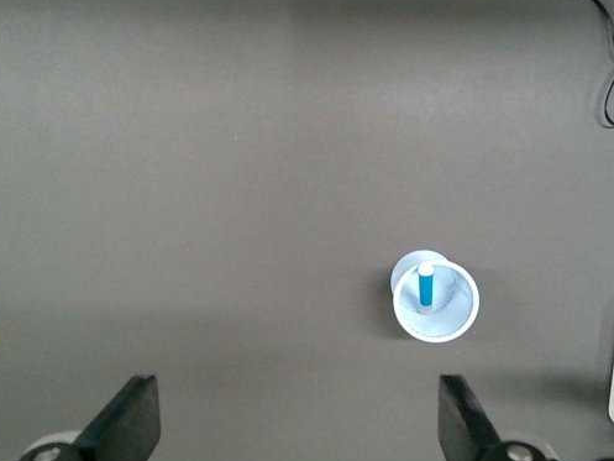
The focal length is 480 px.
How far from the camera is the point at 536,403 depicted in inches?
24.00

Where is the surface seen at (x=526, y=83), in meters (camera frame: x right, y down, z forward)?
(0.264, -0.176, 0.560)

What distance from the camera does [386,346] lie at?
0.615 metres

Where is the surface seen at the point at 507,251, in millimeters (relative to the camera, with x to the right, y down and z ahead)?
(249, 26, 587)

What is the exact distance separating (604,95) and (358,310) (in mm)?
396

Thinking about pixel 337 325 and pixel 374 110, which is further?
pixel 337 325

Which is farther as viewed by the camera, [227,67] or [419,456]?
[419,456]

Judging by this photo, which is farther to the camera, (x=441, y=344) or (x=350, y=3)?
(x=441, y=344)

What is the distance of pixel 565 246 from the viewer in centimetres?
58.1

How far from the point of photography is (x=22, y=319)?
25.45 inches

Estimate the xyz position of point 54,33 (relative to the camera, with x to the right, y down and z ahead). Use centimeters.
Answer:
(-31.3, -24.4, 59.4)

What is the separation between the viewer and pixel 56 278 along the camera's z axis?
63.6cm

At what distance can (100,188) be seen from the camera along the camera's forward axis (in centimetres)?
61.5

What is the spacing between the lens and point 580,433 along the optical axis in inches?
24.03

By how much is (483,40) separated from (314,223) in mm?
299

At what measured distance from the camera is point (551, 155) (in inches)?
22.38

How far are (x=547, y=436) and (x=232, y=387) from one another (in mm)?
418

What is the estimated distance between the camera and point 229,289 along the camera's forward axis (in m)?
0.620

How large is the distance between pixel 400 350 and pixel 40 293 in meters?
0.480

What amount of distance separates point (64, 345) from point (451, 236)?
1.730 feet

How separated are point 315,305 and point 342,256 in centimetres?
7.3
